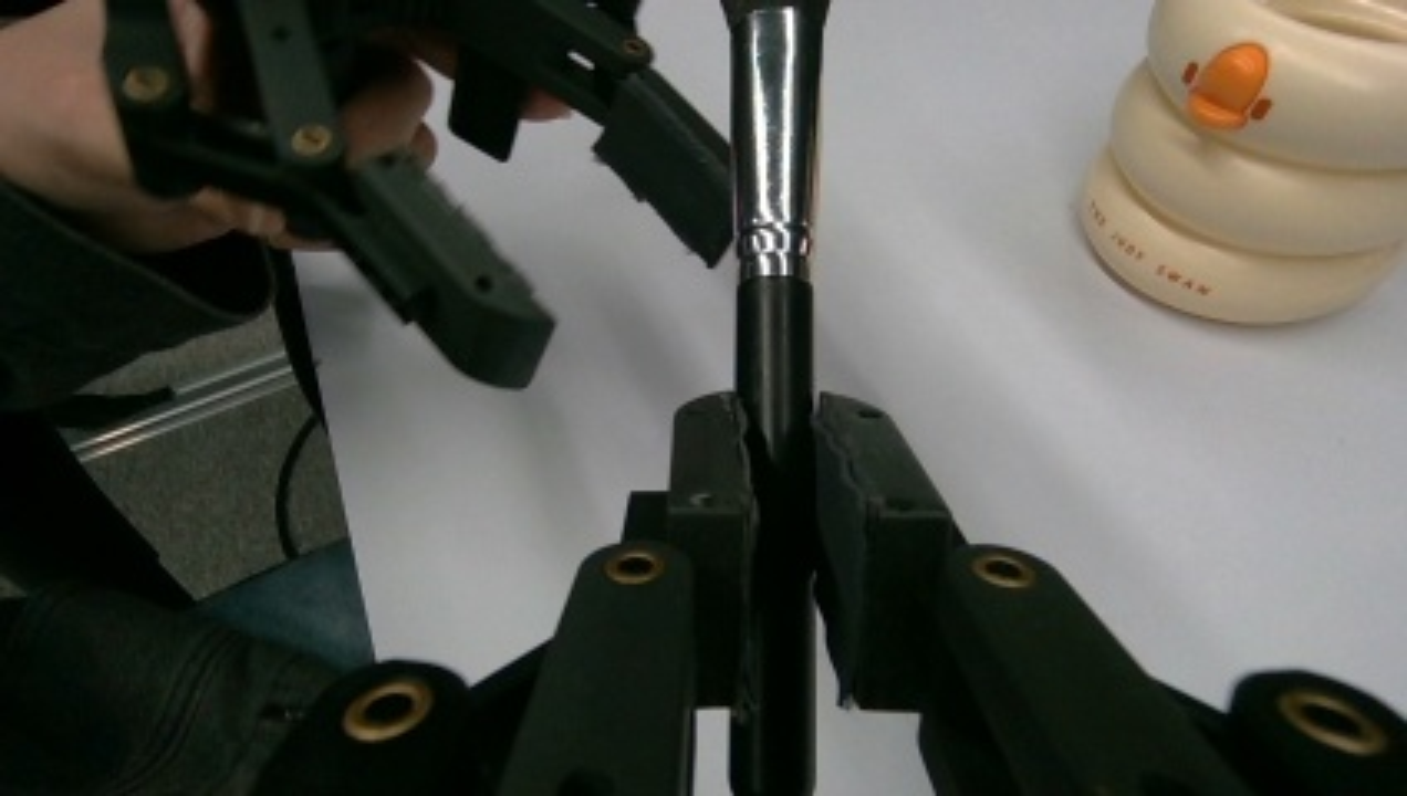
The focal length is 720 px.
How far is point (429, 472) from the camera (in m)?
0.254
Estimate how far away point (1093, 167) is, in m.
0.274
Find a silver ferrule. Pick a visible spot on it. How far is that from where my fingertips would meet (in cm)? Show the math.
Where the fingertips would meet: pixel (759, 439), depth: about 11.2 cm
Silver ferrule: pixel (764, 44), depth: about 9.7 cm
Ahead = object depth - fingertip depth = 9.7 - 11.2 = -1.5 cm
Right of the fingertips: about 0.0 cm
Down from the fingertips: about -5.4 cm
Distance = sqrt(ahead^2 + right^2 + down^2) = sqrt((-1.5)^2 + 0.0^2 + (-5.4)^2) = 5.6 cm
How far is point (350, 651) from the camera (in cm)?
32.3
